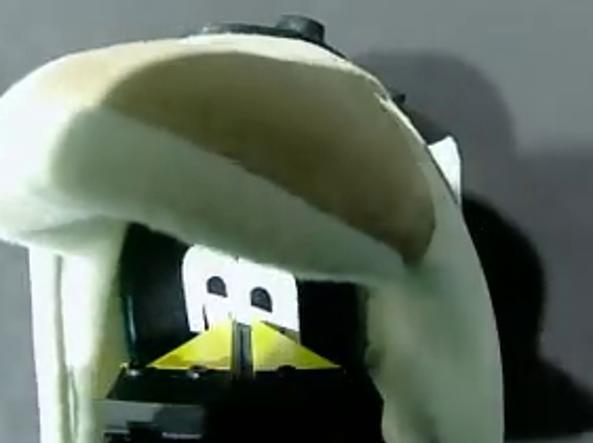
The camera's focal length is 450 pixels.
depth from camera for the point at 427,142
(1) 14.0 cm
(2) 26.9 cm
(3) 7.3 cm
1
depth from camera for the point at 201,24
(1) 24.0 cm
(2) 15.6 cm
2
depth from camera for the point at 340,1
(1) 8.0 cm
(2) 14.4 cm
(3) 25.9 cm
2
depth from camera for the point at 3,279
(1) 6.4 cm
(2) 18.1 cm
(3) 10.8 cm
2
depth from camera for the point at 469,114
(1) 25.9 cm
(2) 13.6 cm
2
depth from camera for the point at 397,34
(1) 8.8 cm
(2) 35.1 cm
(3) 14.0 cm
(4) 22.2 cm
3
